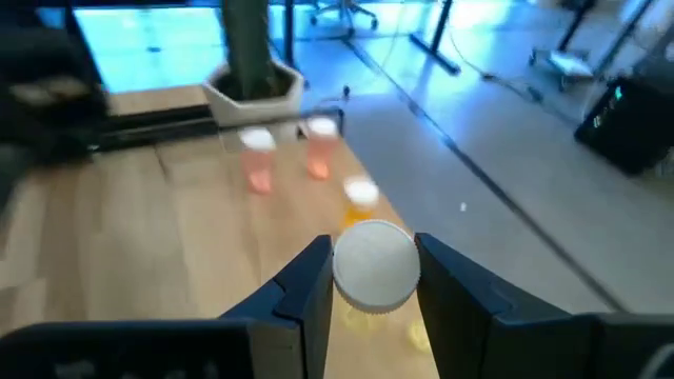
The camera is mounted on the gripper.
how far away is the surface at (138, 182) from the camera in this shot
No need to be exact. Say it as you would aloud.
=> Fifty-one centimetres
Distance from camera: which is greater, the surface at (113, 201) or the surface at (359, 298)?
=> The surface at (113, 201)
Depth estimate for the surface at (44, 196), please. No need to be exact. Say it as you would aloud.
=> Forty-seven centimetres
